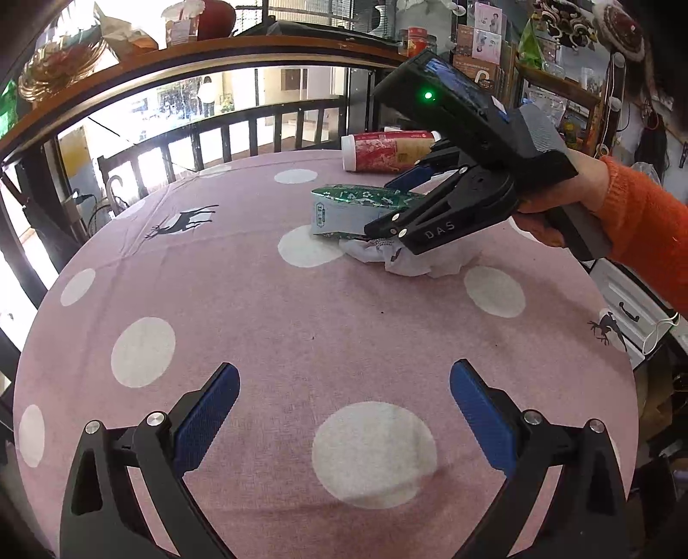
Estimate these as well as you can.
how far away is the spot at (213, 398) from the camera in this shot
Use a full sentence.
The camera sees the spot at (213, 398) at a depth of 8 centimeters.
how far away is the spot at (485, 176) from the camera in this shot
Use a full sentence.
The camera sees the spot at (485, 176) at a depth of 13 centimeters.
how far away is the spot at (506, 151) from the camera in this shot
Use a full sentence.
The camera sees the spot at (506, 151) at a depth of 11 centimeters.
